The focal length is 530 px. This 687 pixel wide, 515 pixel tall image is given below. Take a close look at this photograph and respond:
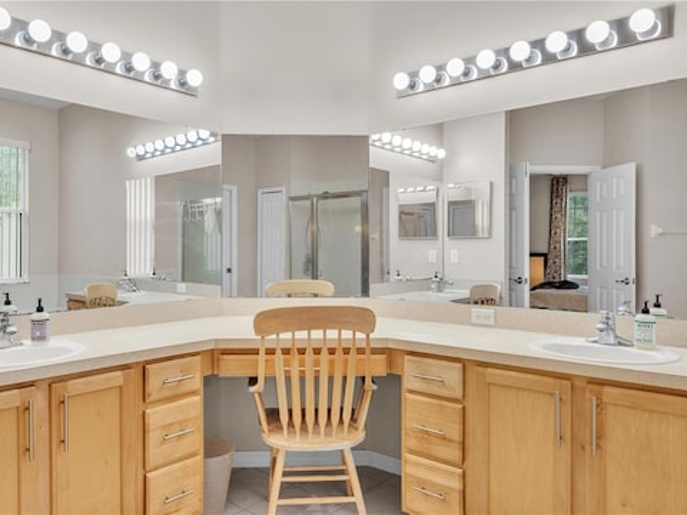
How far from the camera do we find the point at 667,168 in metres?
2.10

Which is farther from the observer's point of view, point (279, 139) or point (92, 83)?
point (279, 139)

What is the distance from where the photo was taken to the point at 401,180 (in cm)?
276

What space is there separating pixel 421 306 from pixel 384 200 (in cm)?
59

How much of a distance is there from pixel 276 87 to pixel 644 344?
6.76ft

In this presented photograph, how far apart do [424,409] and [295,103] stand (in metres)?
1.69

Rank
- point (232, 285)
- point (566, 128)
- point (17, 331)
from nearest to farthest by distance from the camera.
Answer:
point (17, 331) → point (566, 128) → point (232, 285)

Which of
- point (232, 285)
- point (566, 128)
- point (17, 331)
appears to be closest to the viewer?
point (17, 331)

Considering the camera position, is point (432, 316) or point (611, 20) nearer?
point (611, 20)

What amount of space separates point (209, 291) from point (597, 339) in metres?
1.80

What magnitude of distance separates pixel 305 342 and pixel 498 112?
1387 mm

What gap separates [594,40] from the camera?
7.25ft

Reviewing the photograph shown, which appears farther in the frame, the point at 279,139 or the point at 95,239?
the point at 279,139

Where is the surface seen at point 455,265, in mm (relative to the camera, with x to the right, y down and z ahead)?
(541, 38, 2598)

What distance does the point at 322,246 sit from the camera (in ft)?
9.20

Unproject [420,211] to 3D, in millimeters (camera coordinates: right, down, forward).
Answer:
(387, -237, 2716)

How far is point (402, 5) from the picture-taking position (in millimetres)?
2748

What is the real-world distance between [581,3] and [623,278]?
3.77 ft

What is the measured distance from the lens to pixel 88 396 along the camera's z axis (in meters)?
1.69

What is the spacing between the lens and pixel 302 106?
2810 millimetres

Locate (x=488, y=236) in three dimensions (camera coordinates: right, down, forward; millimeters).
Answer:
(672, -97, 2502)

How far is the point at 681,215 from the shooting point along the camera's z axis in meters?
2.07

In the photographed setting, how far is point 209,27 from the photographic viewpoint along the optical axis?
108 inches
